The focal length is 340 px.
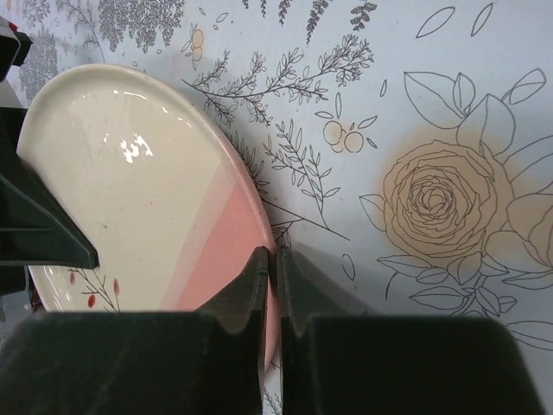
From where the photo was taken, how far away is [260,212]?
149mm

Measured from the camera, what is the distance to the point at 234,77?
6.73 inches

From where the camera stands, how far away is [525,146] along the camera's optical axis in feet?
0.31

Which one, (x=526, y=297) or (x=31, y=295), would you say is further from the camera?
(x=31, y=295)

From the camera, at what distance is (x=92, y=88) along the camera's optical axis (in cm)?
18.2

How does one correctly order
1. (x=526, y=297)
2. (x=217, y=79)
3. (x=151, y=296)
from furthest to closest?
(x=151, y=296) → (x=217, y=79) → (x=526, y=297)

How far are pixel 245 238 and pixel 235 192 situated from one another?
22 mm

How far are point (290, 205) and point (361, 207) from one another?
1.40 inches

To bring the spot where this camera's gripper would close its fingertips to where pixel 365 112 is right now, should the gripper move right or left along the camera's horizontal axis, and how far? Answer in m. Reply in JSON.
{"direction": "right", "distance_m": 0.034}

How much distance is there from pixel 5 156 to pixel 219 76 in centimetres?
14.8

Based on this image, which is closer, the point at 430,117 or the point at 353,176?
the point at 430,117

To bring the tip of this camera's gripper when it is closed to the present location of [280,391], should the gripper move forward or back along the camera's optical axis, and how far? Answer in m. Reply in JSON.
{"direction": "forward", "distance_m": 0.023}

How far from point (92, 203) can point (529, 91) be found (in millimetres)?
215

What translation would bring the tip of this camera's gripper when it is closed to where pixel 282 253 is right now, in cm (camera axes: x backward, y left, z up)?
(1.9, -0.4, 0.3)

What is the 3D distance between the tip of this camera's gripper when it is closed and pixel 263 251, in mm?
16

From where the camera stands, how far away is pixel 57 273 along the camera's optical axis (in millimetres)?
244

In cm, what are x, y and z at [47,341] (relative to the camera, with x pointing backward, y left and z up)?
(-3.3, 2.2, -1.3)

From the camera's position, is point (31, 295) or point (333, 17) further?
point (31, 295)

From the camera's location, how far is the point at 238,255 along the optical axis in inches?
6.45

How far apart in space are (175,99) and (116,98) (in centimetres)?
4.4

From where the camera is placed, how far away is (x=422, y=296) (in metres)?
0.12

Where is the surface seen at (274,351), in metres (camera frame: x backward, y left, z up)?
(-0.168, 0.001, -0.070)

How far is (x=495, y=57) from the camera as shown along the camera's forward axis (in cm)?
9.8

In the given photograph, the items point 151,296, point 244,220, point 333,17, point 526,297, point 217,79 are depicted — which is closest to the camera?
point 526,297

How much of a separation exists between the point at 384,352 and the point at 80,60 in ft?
1.17

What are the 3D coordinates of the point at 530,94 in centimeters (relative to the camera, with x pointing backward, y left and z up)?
(-9.3, -7.1, 3.2)

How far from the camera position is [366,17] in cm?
12.2
